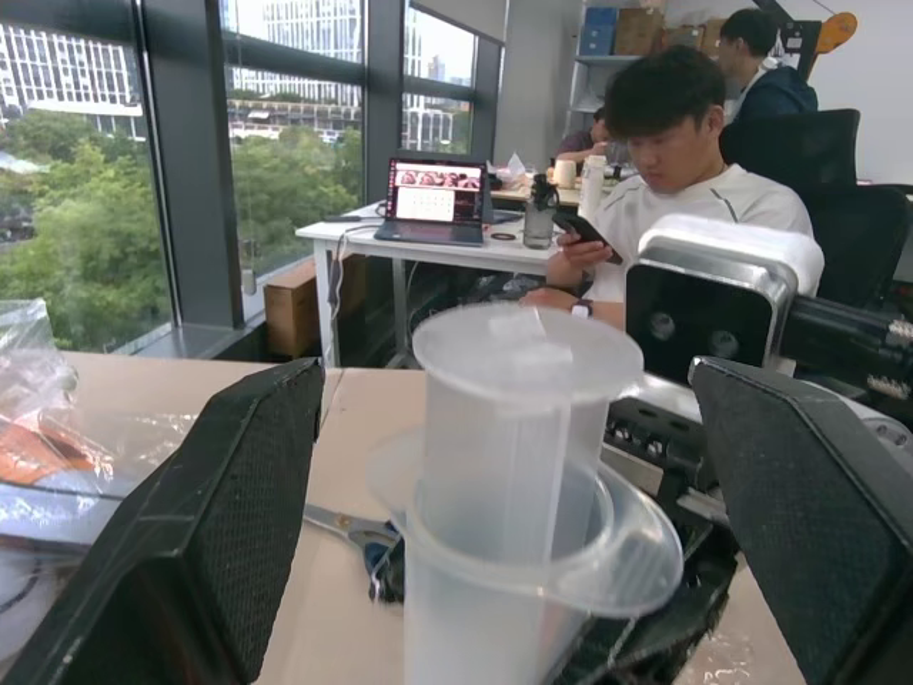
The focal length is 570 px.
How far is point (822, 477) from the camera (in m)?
0.067
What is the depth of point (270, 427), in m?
0.076
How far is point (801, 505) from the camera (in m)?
0.070
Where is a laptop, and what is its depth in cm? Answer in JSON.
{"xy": [435, 199], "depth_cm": 151.2}
